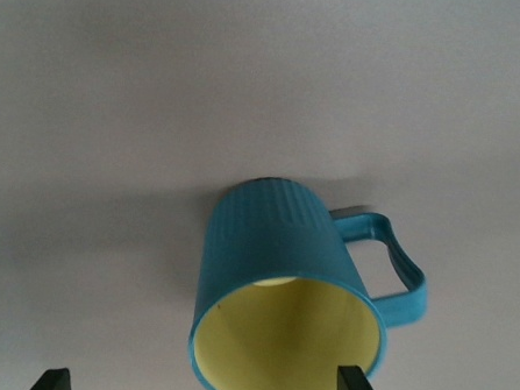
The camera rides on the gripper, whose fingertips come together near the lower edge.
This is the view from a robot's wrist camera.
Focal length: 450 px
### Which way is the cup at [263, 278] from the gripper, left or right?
Right.

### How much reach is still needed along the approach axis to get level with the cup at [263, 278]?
Roughly 0.012 meters.

